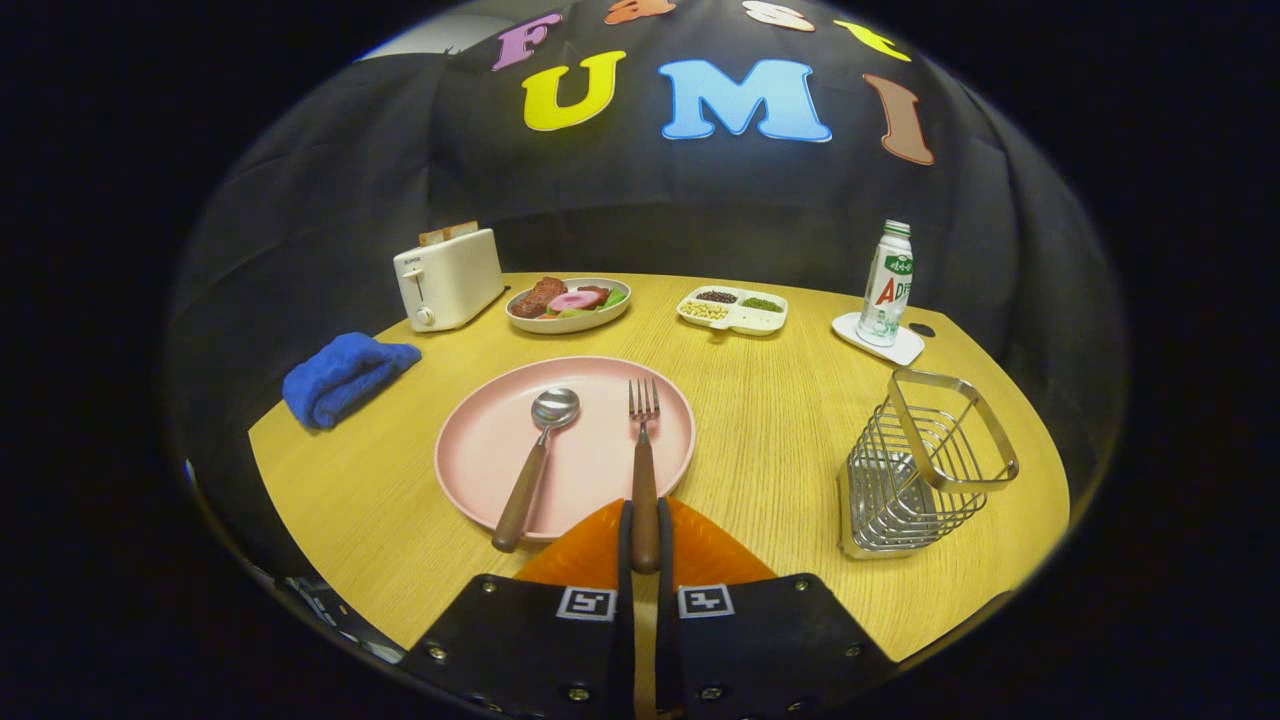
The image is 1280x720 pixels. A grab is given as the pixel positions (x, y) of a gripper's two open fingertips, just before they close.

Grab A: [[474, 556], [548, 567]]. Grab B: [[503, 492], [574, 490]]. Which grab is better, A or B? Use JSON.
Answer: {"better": "B", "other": "off_balance"}

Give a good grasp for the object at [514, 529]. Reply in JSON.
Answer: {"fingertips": [[500, 491], [578, 495]]}

